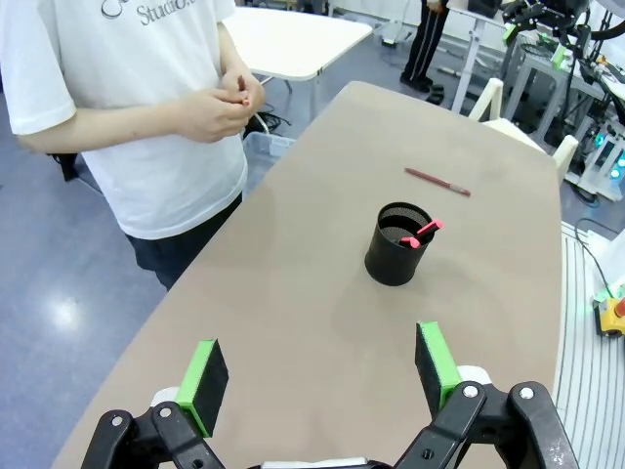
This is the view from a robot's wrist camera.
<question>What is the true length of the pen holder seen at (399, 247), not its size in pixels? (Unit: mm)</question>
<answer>126 millimeters</answer>
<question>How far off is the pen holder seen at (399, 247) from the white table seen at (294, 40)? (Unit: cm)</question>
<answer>95.9 centimeters</answer>
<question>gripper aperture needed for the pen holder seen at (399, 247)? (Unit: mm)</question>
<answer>73 millimeters</answer>
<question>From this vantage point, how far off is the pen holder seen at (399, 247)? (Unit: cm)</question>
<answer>46.1 centimeters</answer>
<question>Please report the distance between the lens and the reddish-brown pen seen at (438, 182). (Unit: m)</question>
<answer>0.675 meters</answer>
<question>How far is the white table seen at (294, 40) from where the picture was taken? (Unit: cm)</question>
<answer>108.9 centimeters</answer>
